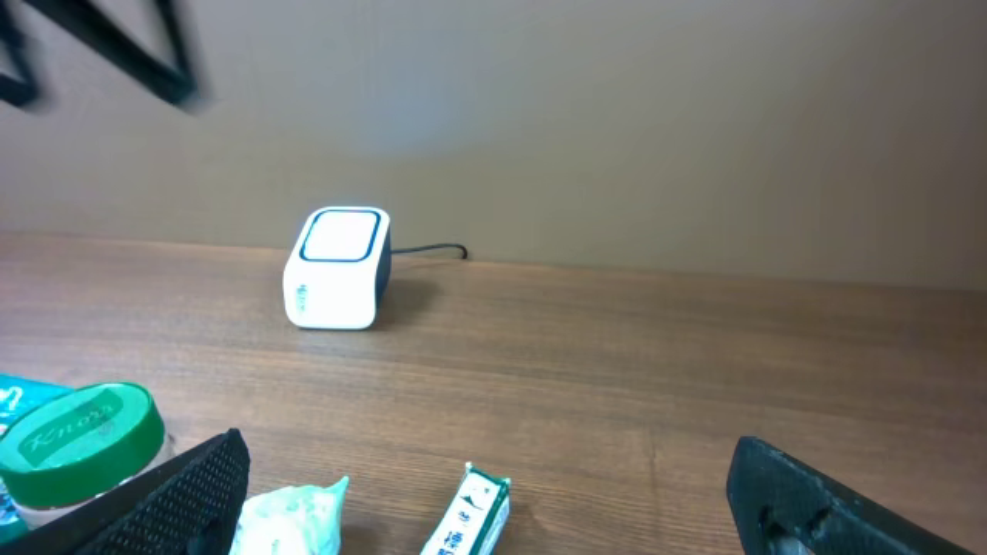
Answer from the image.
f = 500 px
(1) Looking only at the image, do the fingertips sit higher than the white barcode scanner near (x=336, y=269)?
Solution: no
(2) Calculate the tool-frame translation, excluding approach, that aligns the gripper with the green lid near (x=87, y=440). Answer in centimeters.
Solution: left 20 / down 10
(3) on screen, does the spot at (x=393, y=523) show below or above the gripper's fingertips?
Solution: below
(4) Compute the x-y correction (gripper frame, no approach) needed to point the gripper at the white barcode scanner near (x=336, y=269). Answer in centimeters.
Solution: left 15 / down 12
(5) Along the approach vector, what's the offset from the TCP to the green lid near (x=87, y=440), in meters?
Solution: 0.11
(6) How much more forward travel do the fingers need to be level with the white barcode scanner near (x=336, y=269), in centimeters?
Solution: 37
